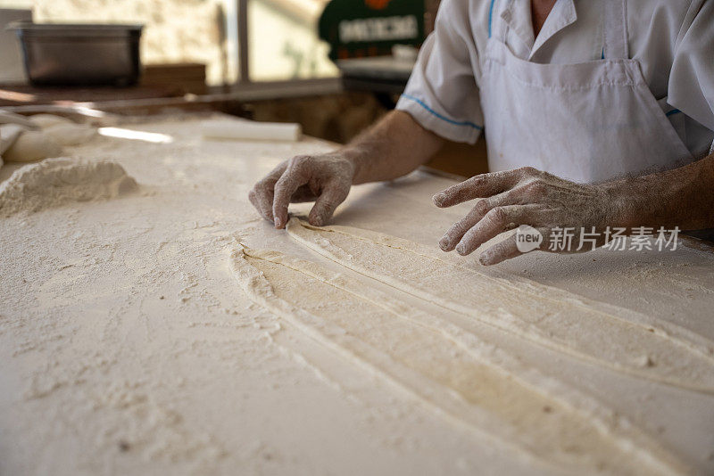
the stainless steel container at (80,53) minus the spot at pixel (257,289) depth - 44.3 inches
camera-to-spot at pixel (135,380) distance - 34.9 inches
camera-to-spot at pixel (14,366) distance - 35.6 inches
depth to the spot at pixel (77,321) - 38.6 inches
